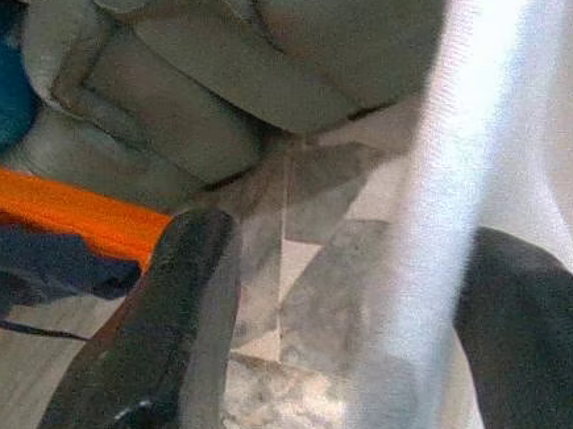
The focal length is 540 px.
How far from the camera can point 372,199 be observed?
1.000m

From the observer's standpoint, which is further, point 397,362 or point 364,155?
point 364,155

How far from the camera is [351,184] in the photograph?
3.405ft

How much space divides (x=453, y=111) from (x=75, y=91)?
2.970 ft

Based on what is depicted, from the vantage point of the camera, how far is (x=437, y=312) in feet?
0.263

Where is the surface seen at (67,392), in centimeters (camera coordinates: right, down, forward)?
(-2.5, 2.0, 6.1)

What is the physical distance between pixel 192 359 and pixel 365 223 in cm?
94.1

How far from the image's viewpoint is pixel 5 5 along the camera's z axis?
3.168 ft

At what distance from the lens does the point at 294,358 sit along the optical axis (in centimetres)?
98.2

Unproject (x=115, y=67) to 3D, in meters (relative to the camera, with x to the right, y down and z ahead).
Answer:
(-0.278, -0.239, 0.870)

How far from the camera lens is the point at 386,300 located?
8.1 cm

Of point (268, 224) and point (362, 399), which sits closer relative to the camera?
point (362, 399)

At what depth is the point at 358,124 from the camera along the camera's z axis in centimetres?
107.6

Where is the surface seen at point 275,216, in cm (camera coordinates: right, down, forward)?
(-2.2, 0.5, 112.3)

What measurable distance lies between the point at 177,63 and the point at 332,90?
269 mm

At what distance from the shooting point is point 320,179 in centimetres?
108.6

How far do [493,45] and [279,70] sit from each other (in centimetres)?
82.5

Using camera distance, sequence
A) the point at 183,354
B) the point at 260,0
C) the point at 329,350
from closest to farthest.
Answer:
1. the point at 183,354
2. the point at 260,0
3. the point at 329,350

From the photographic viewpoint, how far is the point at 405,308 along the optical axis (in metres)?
0.080

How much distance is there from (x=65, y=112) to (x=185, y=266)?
36.44 inches

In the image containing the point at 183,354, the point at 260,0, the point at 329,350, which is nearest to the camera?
the point at 183,354

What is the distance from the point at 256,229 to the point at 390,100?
0.389 metres

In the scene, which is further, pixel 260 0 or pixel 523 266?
pixel 260 0
